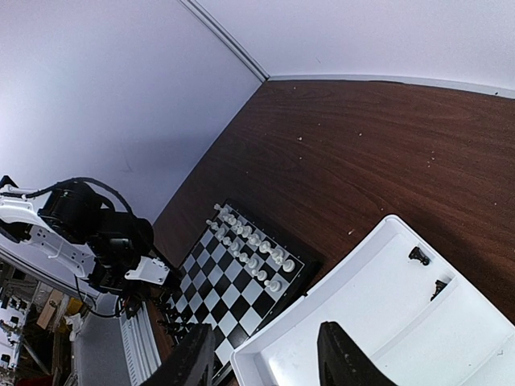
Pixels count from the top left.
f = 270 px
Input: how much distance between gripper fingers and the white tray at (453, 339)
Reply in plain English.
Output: Around 22.7 cm to the white tray at (453, 339).
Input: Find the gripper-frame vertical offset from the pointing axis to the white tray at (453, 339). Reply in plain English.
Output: Shift 12.2 cm down.
